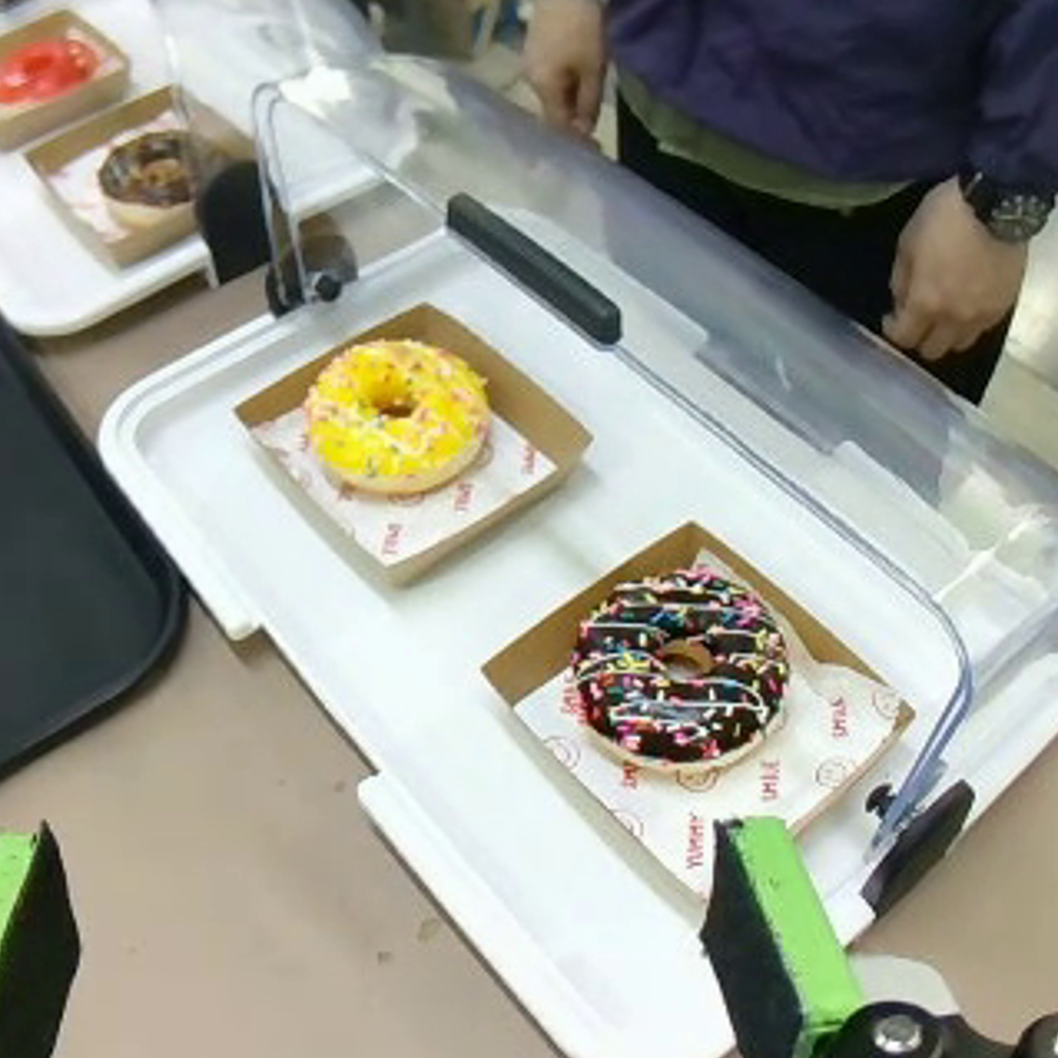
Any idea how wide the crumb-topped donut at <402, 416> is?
9.2 centimeters

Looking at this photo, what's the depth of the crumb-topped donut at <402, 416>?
61.5 centimeters

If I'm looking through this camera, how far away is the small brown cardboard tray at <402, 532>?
58.8 centimeters

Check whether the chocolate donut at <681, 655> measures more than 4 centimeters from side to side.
yes

